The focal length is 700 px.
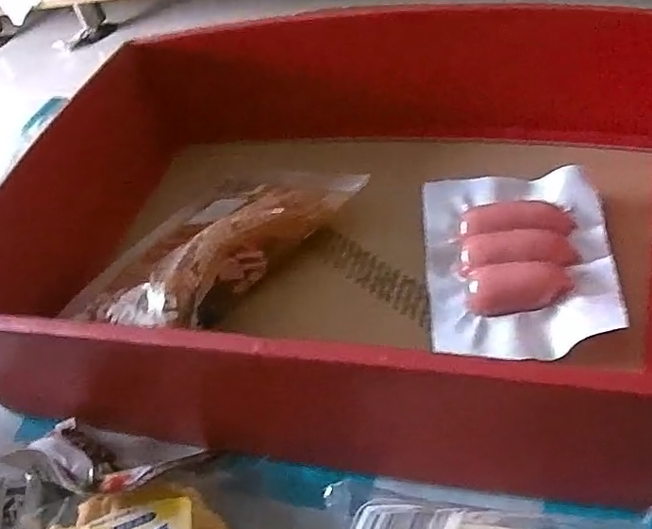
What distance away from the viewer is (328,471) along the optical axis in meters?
0.226

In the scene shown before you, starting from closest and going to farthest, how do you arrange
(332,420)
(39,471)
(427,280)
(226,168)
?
(332,420) < (39,471) < (427,280) < (226,168)

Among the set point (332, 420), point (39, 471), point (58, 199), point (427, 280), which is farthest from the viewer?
point (58, 199)

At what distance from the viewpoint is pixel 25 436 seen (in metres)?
0.278

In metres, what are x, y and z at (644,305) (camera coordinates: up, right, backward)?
(-0.012, 0.112, -0.231)

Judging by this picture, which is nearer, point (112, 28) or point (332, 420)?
point (332, 420)

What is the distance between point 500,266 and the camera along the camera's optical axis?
0.799 feet

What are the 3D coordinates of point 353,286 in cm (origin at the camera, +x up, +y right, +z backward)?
(-0.8, 1.1, -27.6)

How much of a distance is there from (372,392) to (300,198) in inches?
5.08

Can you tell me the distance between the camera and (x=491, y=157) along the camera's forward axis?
0.309 meters

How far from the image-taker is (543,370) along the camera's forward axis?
5.92 inches

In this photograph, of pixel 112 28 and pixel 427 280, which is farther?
pixel 112 28

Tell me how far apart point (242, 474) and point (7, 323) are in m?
0.097

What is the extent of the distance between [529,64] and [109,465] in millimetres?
230

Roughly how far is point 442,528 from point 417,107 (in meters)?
0.210

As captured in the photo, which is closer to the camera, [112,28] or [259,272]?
[259,272]

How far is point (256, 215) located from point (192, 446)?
3.63 inches

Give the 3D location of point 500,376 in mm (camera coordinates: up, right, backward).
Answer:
(-25, 39, -153)

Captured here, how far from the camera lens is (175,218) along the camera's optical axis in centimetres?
32.8

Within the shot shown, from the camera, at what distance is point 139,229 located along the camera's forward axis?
34.5 cm

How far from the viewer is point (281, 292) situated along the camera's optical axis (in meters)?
0.284

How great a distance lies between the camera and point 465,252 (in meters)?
0.256

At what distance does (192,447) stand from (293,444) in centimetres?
4.8
